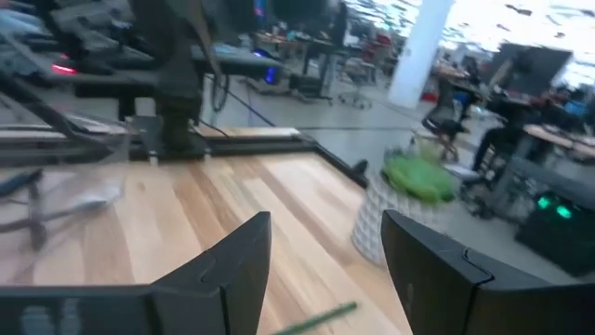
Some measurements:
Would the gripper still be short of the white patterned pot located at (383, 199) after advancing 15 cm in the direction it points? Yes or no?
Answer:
yes
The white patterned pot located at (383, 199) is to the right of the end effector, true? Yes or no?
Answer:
yes
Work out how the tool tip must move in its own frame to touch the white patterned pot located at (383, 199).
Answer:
11.3 cm right, 14.3 cm down, 30.5 cm forward
